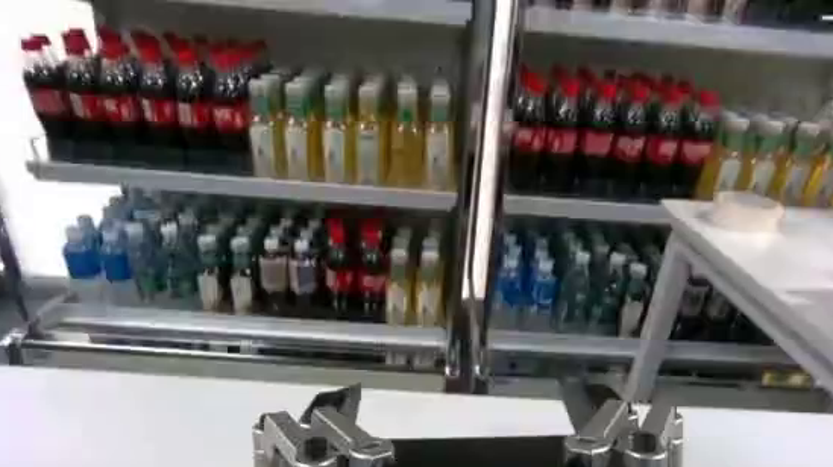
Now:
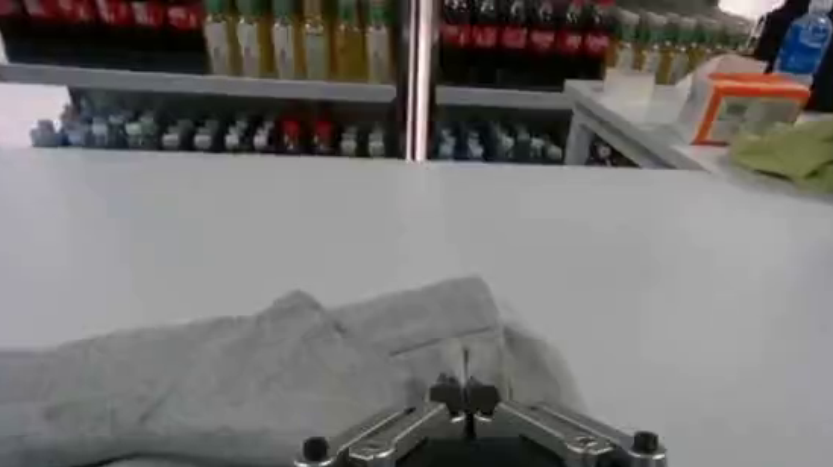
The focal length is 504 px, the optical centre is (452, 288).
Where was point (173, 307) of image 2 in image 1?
out of view
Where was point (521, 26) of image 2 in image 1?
[606, 131]
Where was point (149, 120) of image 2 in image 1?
[187, 218]
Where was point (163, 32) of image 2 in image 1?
[206, 133]
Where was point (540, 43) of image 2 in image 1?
[628, 150]
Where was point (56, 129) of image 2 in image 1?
[96, 225]
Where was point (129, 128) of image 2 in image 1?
[165, 229]
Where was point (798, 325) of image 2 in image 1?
out of view
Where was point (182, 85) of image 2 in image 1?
[222, 188]
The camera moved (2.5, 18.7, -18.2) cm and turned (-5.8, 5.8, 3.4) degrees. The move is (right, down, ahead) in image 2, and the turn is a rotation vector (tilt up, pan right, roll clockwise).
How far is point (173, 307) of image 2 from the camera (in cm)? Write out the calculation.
Match in image 1: out of view, so can't triangulate
Estimated depth ~ 30.5 cm
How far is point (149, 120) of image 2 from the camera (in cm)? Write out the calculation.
Match in image 1: (187, 218)
Lens distortion: small
Corrected for the turn = (187, 218) rotated by (5.8, -5.8, -3.4) degrees = (106, 178)
Parallax in y = 178 - 120 = 58 px
Pixels from centre = 178 - 288 = -110 px
Depth = (focal length * move down - pixels from centre * move ahead) / parallax = (504 * 18.7 - (-110) * (-18.2)) / 58 = (9424.8 - 2002) / 58 = 7422.8 / 58 = 128.0 cm
